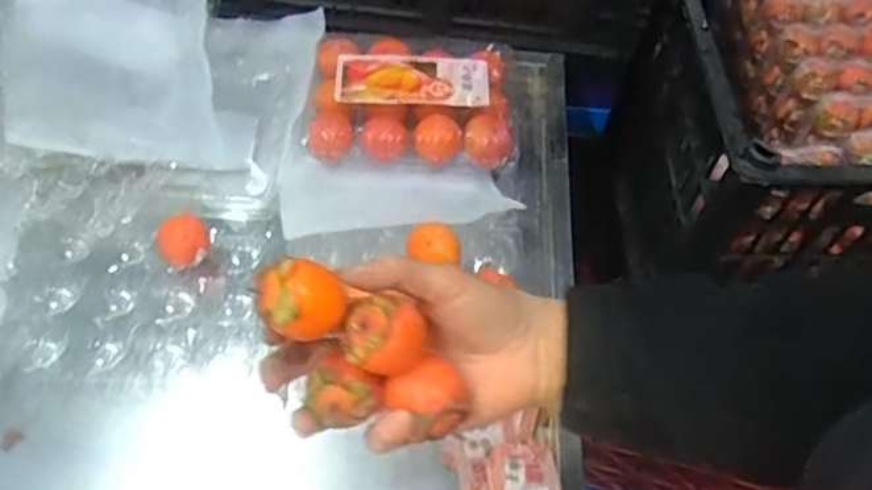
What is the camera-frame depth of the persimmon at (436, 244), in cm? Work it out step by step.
Edges: (405, 244), (460, 244)
True size parallel to the image plane ≈ 4.4 cm
Size in pixels = 460 - 405 = 55 px
Focal length ≈ 770 px
Distance from the camera = focal length · true size / size in pixels = 770 · 4.4 / 55 = 61.6 cm
